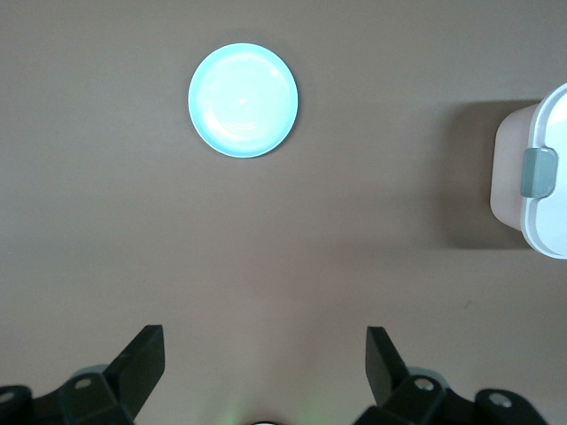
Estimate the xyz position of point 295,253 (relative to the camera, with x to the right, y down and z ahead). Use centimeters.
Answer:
(1.7, 6.9, 63.4)

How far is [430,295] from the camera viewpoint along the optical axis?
2.090 ft

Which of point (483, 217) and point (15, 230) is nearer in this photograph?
point (483, 217)

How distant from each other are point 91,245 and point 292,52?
0.509m

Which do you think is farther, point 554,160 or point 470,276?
point 470,276

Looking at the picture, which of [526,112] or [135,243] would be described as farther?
[135,243]

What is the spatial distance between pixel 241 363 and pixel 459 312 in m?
0.430

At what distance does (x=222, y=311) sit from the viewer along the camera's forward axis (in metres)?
0.659

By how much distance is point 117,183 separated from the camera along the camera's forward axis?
2.050 feet

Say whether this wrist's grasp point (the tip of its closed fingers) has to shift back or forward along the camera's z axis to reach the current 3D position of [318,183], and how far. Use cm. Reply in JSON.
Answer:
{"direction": "forward", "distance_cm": 44.5}

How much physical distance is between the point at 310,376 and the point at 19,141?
703 mm

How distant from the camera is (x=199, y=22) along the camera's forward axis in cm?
57.2

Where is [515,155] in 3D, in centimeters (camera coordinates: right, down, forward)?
(33.7, -9.0, 50.2)

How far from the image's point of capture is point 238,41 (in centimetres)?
57.4

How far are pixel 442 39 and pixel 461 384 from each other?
63.6cm

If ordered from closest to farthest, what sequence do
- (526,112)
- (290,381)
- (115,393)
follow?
(115,393)
(526,112)
(290,381)

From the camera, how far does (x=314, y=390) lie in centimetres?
68.1

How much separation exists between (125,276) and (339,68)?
54.6 cm

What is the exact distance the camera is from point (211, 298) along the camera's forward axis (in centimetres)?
65.6

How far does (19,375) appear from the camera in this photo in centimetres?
70.3

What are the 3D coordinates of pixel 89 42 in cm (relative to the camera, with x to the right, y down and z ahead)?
(-33.7, -29.9, 58.4)

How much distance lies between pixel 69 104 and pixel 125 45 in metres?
0.145

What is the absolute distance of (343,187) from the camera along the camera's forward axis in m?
0.609

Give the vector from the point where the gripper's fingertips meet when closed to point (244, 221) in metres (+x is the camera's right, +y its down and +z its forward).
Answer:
(-0.065, -0.052, 0.463)

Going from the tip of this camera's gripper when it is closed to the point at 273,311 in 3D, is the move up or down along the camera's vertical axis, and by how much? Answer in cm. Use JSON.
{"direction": "down", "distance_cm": 11.9}

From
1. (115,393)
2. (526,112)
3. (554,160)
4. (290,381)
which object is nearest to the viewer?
(115,393)

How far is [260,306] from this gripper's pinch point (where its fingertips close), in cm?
50.4
